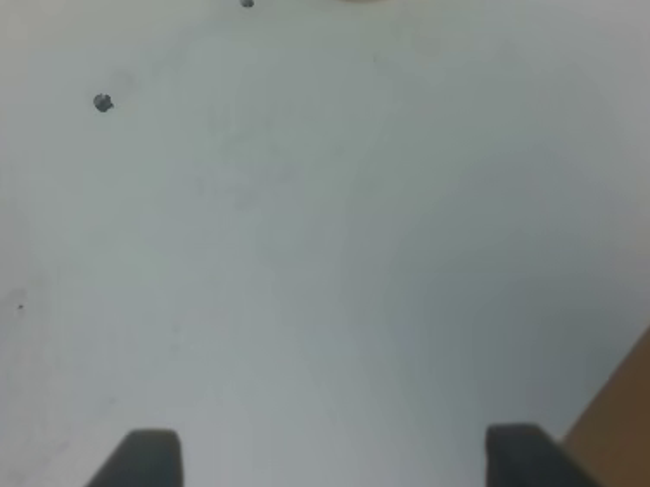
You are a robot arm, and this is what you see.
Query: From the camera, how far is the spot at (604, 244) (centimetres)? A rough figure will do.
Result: Around 50 cm.
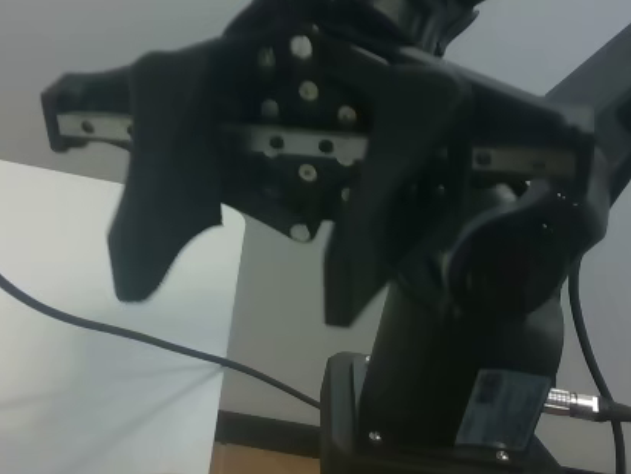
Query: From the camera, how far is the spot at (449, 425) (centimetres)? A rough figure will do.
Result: Around 47 cm.
